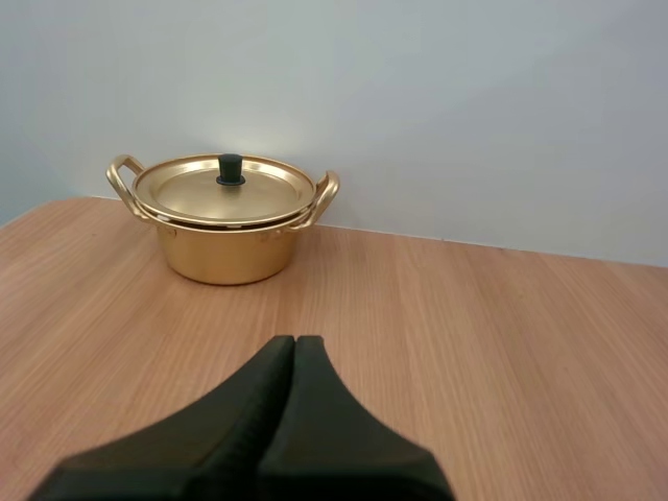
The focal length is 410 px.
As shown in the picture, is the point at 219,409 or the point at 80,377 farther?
the point at 80,377

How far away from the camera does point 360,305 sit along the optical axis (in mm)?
375

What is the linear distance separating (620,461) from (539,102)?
333 millimetres

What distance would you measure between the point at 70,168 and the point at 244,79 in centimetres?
25.1

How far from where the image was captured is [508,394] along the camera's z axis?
0.301 metres

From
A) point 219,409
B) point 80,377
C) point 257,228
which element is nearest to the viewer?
point 219,409

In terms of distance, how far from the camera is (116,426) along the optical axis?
0.245 metres

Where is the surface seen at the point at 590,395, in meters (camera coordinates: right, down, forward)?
(0.191, 0.112, 0.309)

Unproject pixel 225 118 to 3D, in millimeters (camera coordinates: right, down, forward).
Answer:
(-128, -146, 450)

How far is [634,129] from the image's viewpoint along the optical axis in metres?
0.428

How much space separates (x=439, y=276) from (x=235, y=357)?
232mm

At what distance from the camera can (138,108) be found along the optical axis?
450mm

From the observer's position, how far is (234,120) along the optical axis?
0.450 meters

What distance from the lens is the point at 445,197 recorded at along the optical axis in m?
0.479

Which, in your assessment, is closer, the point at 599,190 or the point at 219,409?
the point at 219,409

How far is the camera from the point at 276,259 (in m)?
0.384

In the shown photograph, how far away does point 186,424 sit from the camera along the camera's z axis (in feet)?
0.220

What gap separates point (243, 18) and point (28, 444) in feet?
1.277

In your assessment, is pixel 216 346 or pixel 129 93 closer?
pixel 216 346

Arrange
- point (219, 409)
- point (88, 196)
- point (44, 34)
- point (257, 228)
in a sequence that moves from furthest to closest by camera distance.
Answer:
point (88, 196), point (44, 34), point (257, 228), point (219, 409)

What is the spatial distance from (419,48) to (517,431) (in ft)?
1.154

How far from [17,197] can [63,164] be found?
9.0 centimetres

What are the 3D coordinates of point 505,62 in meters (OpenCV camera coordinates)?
(0.165, -0.188, 0.404)
